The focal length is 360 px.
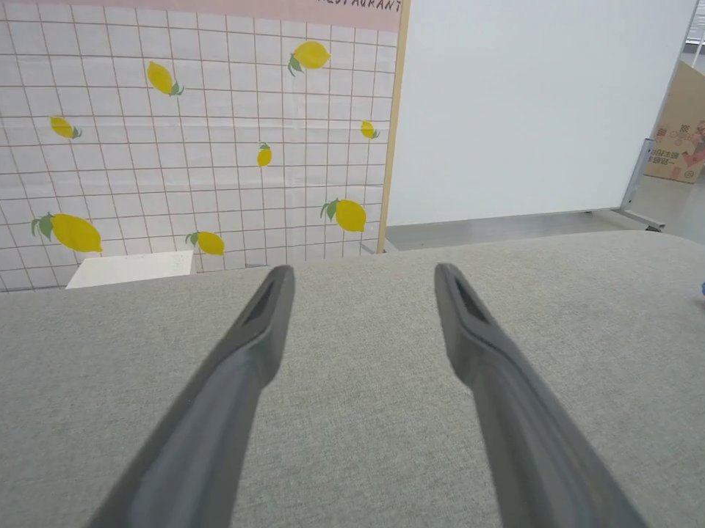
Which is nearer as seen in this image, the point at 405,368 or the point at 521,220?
the point at 405,368

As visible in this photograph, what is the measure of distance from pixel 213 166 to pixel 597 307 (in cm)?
70.3

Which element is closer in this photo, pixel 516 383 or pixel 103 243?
pixel 516 383

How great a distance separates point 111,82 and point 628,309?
2.696 feet

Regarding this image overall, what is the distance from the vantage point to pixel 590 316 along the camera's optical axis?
29.8 centimetres

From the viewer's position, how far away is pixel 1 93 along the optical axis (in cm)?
56.3

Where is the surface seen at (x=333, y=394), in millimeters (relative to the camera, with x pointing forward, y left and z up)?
(210, 11, -76)

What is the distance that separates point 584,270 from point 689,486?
23.8 centimetres

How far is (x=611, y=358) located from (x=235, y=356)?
0.278 m

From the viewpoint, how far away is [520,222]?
4.470 ft

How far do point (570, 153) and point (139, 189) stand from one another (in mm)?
1315

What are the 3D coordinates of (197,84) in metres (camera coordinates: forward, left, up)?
(0.653, 0.293, 0.340)

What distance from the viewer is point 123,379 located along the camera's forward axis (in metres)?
0.209

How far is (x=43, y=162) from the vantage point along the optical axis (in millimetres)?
634

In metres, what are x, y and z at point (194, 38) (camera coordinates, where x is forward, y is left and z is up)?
(0.617, 0.285, 0.409)

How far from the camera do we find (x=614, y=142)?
126.0cm

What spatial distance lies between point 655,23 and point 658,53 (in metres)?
0.104

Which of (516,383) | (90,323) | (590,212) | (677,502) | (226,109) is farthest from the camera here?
(590,212)

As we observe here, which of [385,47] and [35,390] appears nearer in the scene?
[35,390]

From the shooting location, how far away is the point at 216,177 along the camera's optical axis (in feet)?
2.457

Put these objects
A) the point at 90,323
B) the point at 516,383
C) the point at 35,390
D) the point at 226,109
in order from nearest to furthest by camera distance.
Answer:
the point at 516,383, the point at 35,390, the point at 90,323, the point at 226,109

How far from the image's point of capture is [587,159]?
1258mm

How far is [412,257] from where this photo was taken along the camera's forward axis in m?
0.384
